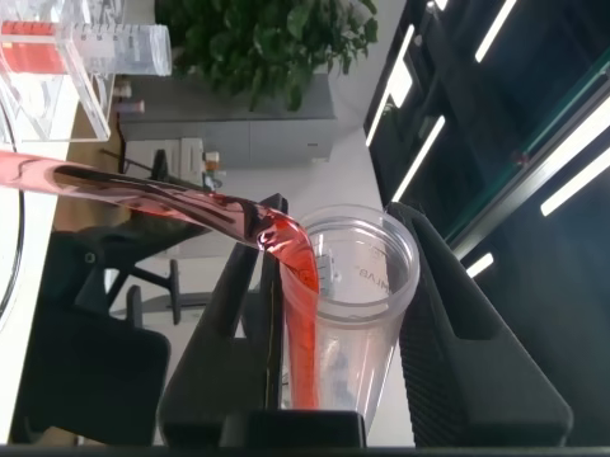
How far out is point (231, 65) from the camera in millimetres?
2774

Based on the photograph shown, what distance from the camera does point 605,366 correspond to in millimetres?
3267

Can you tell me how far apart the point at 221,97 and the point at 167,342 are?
9.175 feet

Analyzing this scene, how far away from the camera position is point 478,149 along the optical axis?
3.964 metres

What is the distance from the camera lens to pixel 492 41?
13.137ft

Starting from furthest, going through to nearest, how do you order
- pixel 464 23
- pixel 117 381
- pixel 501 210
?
1. pixel 464 23
2. pixel 501 210
3. pixel 117 381

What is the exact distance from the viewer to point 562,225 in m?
3.519

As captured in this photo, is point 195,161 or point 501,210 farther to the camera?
point 501,210

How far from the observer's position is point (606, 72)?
259.7cm

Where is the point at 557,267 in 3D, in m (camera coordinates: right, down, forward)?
(2.221, 0.341, 3.605)

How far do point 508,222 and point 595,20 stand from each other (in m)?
1.832

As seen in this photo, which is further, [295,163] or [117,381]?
[295,163]

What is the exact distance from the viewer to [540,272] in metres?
3.773

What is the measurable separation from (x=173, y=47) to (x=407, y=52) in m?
3.332

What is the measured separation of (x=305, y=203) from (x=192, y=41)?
5.312ft

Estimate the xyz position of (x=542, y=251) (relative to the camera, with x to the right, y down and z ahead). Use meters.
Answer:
(2.162, 0.215, 3.740)

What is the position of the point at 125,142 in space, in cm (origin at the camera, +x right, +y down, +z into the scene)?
(-140.8, -67.1, 322.3)

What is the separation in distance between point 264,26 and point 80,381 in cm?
239.2

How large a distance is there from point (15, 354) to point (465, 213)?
4.157m

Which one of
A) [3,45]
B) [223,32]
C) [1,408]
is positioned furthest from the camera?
[223,32]

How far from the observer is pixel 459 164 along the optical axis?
462.3 centimetres

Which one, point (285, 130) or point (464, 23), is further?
point (464, 23)

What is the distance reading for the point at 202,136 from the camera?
130.61 inches
